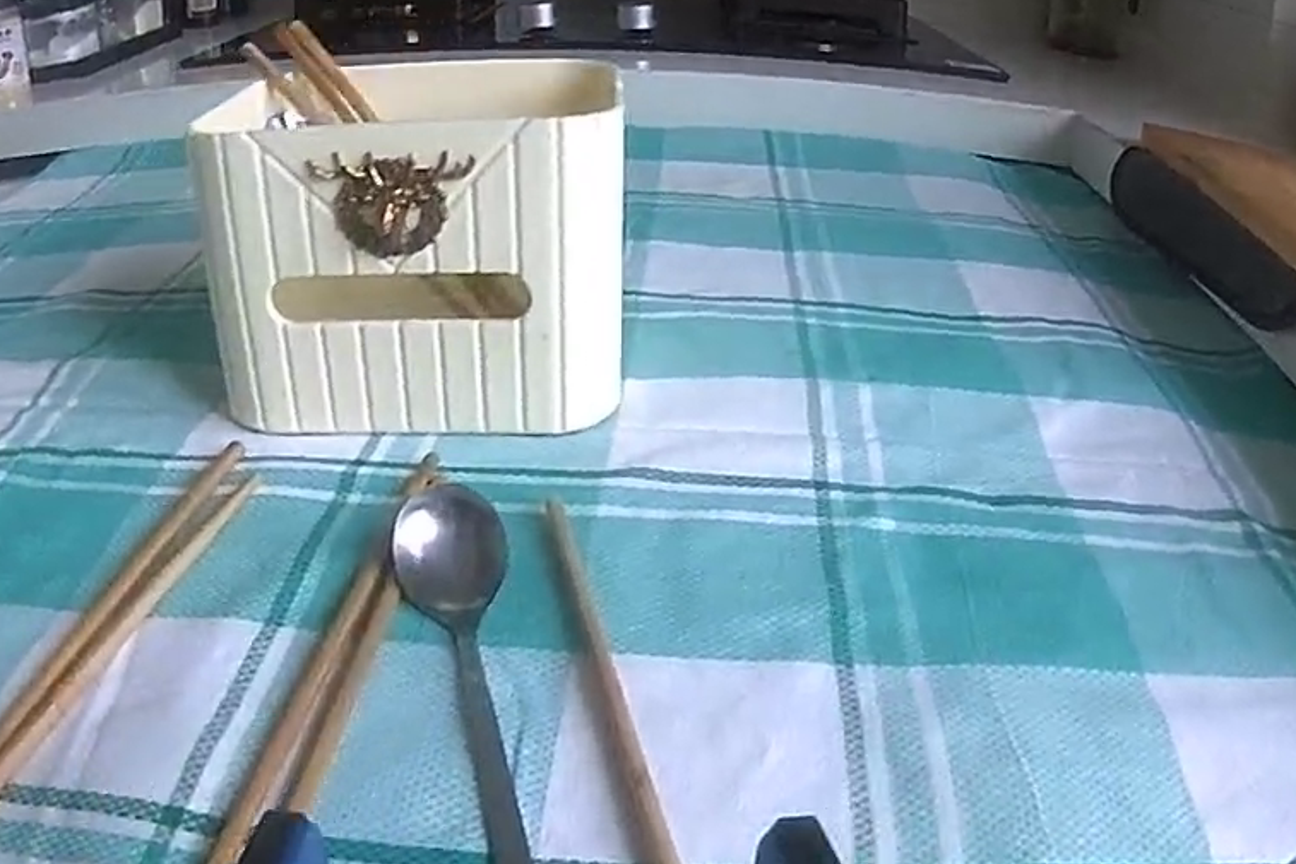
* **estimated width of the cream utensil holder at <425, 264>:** 15.6 centimetres
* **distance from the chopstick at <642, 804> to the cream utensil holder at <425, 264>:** 21.2 centimetres
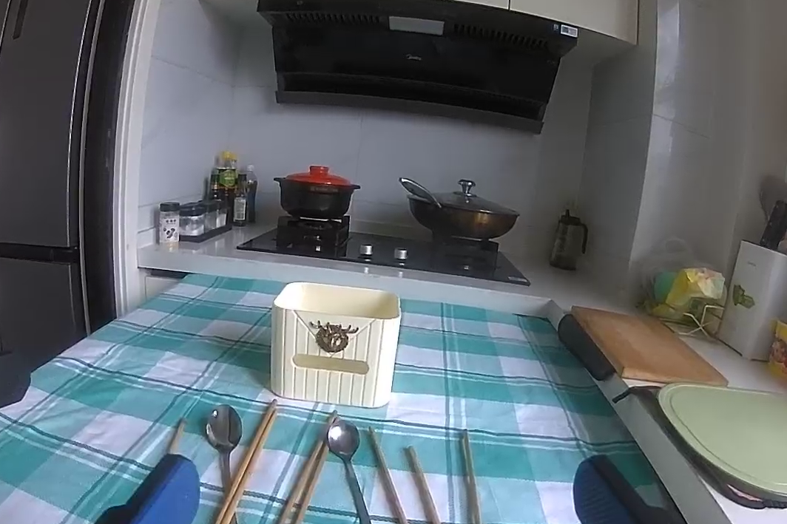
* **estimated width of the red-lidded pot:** 20.6 centimetres
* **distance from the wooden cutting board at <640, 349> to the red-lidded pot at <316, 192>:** 90.8 centimetres
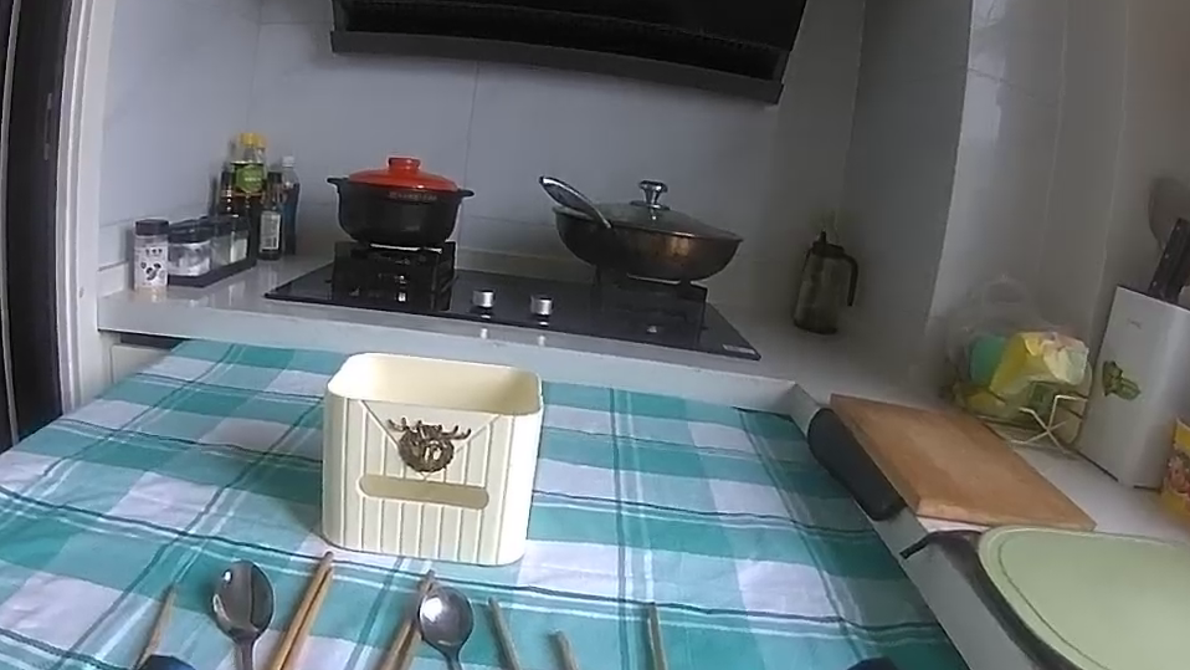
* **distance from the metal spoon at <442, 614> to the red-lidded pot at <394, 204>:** 87.4 centimetres
